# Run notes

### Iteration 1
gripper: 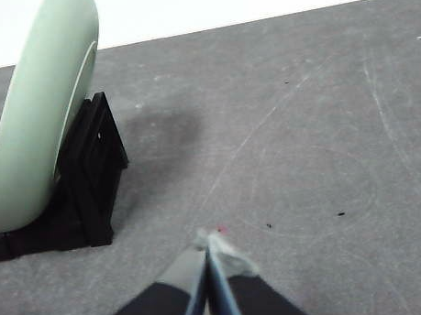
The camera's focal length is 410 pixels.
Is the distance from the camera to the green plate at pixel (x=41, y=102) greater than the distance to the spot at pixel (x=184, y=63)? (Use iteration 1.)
Nope
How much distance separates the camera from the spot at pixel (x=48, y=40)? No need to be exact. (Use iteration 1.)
The spot at pixel (x=48, y=40) is at a depth of 237mm.

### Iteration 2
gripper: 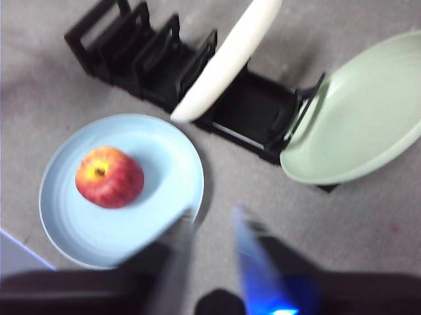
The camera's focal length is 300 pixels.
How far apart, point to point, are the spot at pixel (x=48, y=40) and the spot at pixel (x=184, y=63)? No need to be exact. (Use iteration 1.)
The real-world distance between the spot at pixel (x=48, y=40) and the spot at pixel (x=184, y=63) is approximately 389mm.
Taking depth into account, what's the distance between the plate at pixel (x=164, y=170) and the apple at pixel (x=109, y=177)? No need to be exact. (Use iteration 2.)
The direct distance between the plate at pixel (x=164, y=170) and the apple at pixel (x=109, y=177) works out to 86mm.

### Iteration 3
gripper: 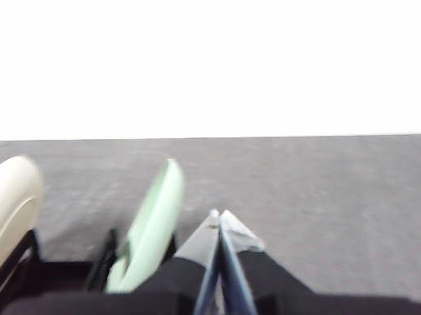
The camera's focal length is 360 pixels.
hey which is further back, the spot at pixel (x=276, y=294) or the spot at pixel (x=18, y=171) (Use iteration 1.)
Between the spot at pixel (x=276, y=294) and the spot at pixel (x=18, y=171), the more distant from the lens is the spot at pixel (x=18, y=171).
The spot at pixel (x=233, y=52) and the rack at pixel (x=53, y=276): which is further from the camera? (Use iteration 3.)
Comparing the rack at pixel (x=53, y=276) and the spot at pixel (x=233, y=52), the more distant object is the spot at pixel (x=233, y=52).
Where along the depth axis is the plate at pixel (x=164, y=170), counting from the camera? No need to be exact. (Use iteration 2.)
From the look of it, the plate at pixel (x=164, y=170) is 393mm from the camera.
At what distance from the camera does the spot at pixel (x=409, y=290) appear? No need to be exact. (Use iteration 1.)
The range from the camera to the spot at pixel (x=409, y=290) is 239mm.
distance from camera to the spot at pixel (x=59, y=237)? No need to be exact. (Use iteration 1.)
The z-distance from the camera to the spot at pixel (x=59, y=237) is 314mm.
